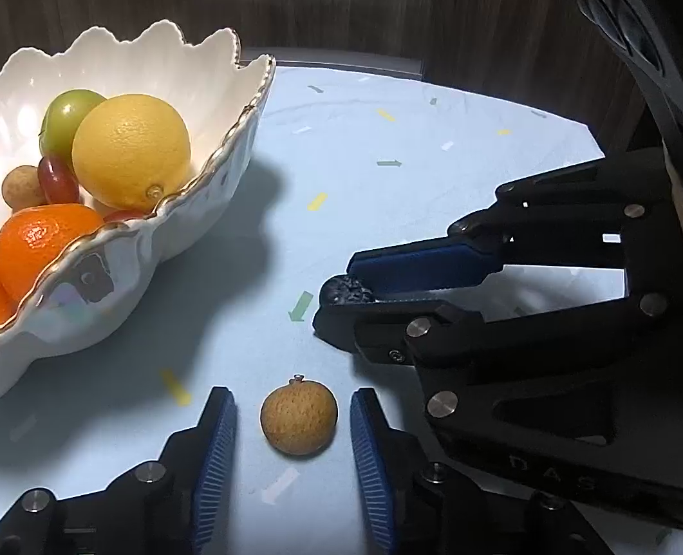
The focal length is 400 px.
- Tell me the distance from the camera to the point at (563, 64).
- 504 millimeters.
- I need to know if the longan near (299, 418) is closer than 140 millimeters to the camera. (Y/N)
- Y.
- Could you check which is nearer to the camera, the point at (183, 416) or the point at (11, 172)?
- The point at (183, 416).
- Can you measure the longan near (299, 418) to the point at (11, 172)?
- 189 millimeters.
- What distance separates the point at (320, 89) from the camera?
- 289 millimeters.
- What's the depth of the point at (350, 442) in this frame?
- 118 millimeters.
